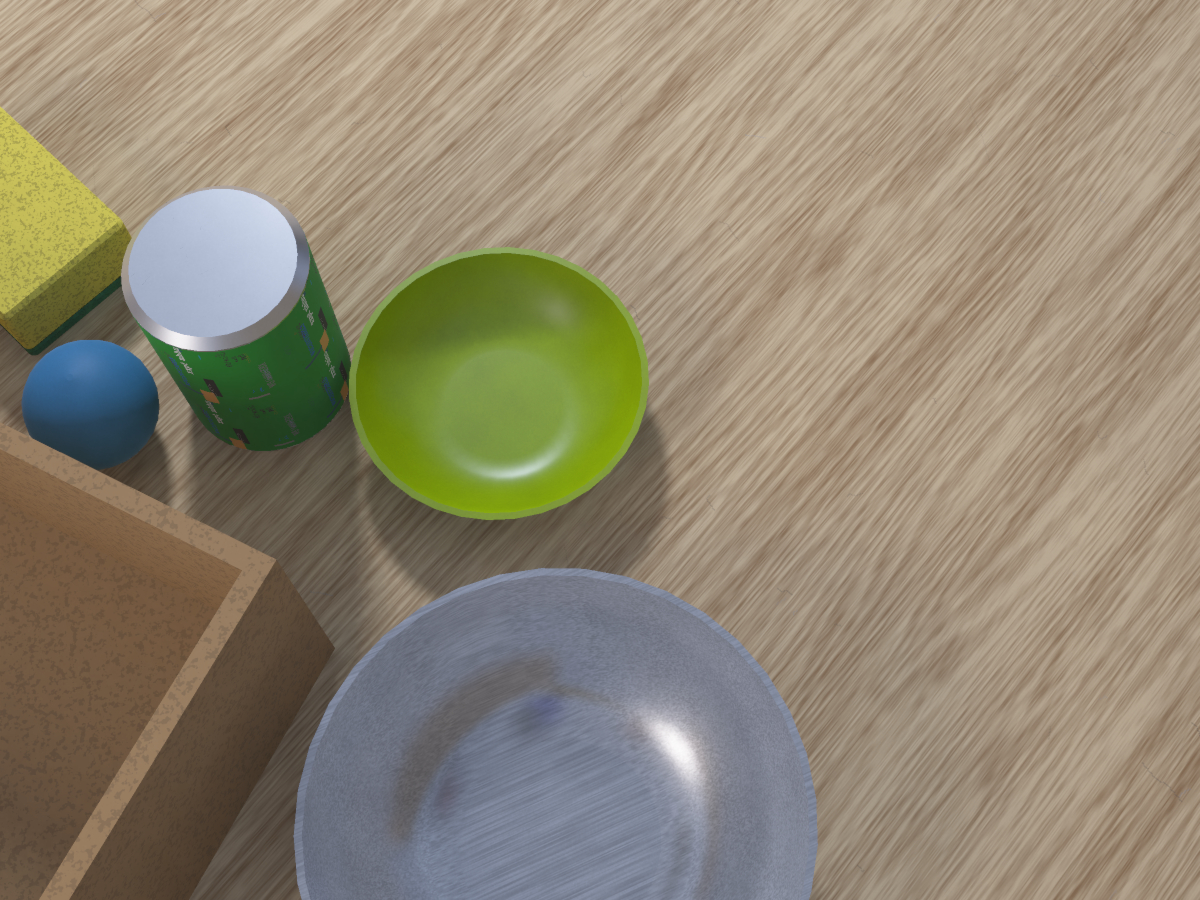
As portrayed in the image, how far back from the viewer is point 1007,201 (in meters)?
0.734

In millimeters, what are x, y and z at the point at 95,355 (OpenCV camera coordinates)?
(-213, -40, 651)

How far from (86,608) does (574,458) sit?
219mm

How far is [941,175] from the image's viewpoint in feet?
2.429

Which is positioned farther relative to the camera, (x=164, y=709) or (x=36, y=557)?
(x=36, y=557)

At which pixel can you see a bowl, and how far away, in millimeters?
(498, 383), 697 millimeters

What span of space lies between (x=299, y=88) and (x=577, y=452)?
243 mm

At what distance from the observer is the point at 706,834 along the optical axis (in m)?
0.614

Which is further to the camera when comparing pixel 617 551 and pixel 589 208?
pixel 589 208

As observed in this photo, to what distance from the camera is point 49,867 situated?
0.620m

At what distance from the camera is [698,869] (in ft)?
2.002

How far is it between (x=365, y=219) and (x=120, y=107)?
0.462 feet

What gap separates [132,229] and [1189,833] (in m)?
0.541

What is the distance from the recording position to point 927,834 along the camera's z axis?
24.52 inches

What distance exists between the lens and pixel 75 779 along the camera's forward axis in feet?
2.077

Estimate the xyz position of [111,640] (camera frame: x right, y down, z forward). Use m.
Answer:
(-0.208, 0.081, 0.655)

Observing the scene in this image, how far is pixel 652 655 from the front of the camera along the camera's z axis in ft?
2.042

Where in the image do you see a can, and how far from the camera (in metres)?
(239, 316), 0.593 metres
